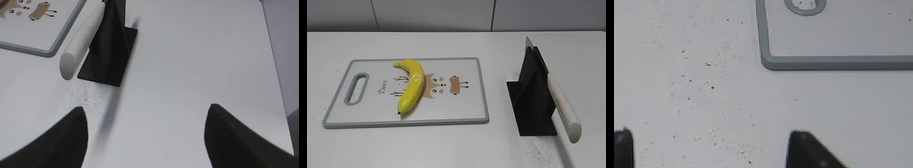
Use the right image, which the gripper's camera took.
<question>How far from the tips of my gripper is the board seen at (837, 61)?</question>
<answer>It measures 30.8 centimetres.</answer>
